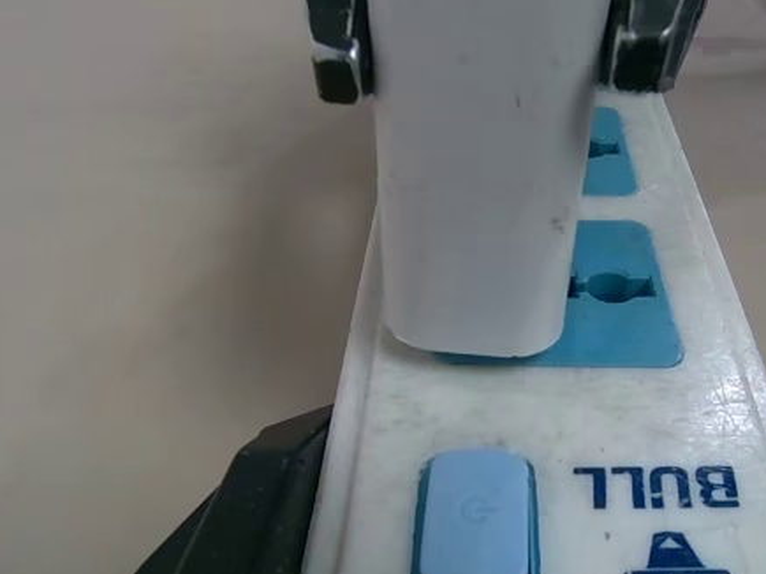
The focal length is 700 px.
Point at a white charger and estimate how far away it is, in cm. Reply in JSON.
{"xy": [486, 147], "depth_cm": 7.3}
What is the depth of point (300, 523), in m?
0.079
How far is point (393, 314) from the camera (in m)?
0.090
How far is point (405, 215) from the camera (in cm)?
8.0
